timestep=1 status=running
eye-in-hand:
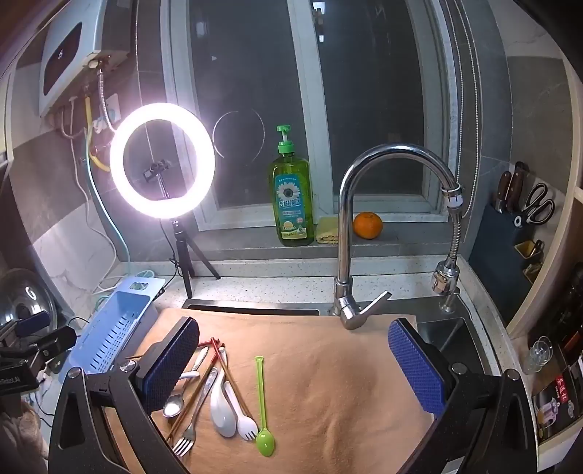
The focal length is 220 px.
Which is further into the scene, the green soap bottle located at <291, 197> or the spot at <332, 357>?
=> green soap bottle located at <291, 197>
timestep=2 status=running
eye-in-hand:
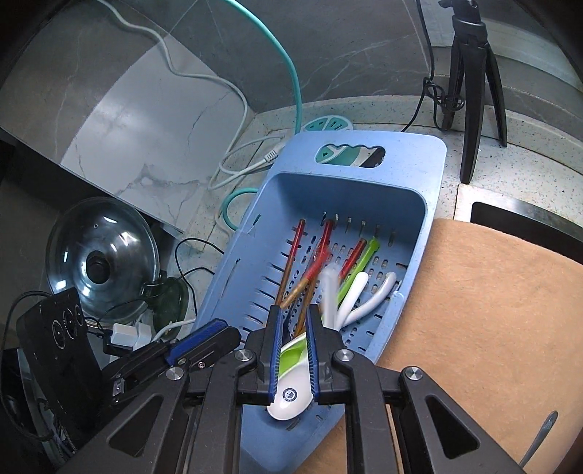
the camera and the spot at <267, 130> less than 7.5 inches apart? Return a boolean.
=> false
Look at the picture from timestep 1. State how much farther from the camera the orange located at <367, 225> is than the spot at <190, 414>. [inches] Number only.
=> 10.0
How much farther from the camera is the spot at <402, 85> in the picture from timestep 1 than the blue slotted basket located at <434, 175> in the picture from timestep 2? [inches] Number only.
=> 11.2
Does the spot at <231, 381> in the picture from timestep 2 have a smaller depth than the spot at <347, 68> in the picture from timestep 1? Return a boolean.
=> true
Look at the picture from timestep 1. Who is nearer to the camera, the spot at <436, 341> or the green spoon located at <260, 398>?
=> green spoon located at <260, 398>
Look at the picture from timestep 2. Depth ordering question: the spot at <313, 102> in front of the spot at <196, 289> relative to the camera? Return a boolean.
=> true
